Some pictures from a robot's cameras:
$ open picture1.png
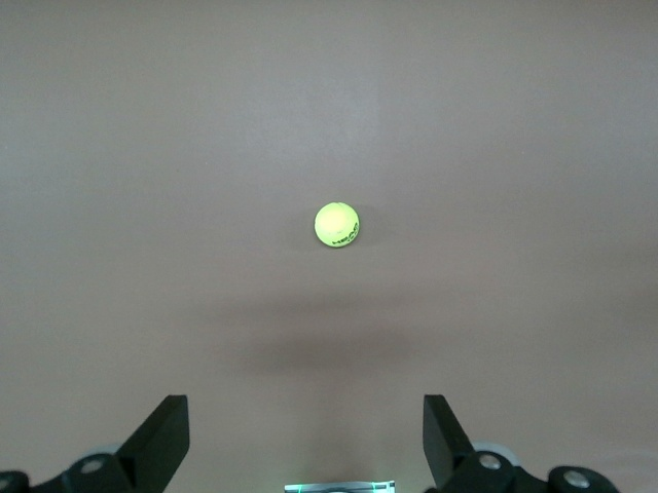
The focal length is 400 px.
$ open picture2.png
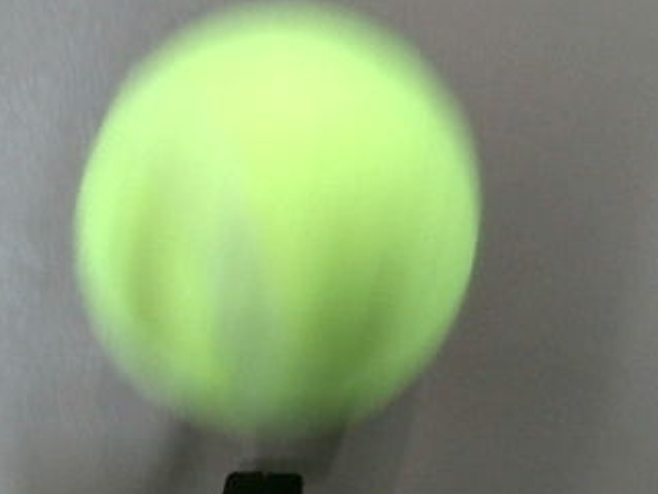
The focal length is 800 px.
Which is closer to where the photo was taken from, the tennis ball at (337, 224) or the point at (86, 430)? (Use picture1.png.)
Looks like the tennis ball at (337, 224).
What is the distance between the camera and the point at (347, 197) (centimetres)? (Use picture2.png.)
The point at (347, 197) sits about 15.3 cm away.
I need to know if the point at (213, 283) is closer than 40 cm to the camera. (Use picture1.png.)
No.
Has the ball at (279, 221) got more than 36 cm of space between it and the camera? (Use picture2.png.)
No.
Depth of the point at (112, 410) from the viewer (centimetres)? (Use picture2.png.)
15.8 cm or so.
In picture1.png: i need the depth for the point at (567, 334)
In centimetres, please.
Around 65.7 cm.
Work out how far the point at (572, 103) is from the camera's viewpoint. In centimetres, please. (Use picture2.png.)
Roughly 16.8 cm from the viewpoint.
